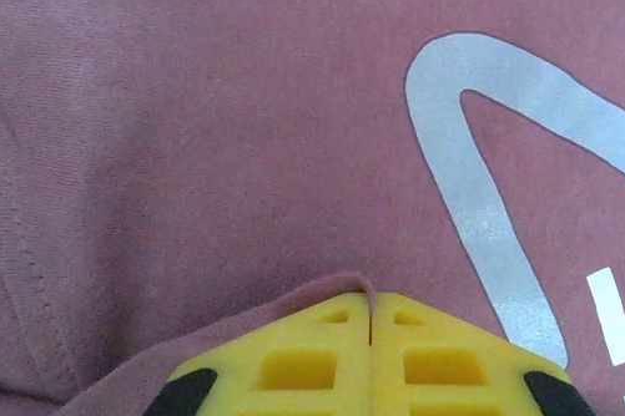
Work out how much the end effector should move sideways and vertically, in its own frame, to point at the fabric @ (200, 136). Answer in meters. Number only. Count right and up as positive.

(-0.034, 0.029)

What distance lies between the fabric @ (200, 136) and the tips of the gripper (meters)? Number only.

0.050

